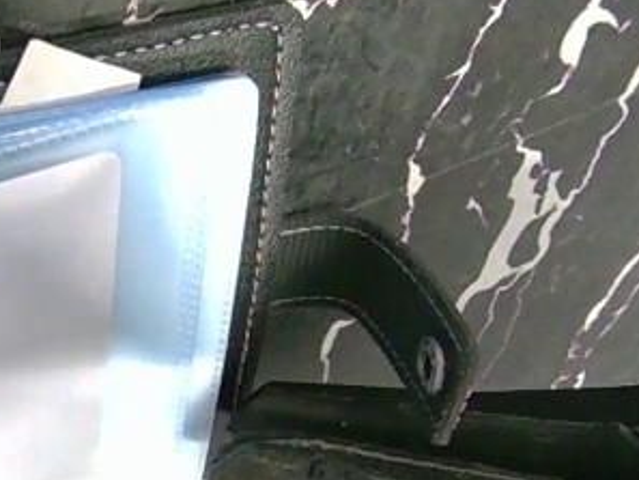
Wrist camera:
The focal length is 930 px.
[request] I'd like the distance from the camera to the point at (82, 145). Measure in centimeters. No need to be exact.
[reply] 13
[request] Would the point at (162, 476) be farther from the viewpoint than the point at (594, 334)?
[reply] No.
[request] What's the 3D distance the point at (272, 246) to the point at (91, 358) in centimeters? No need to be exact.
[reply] 4
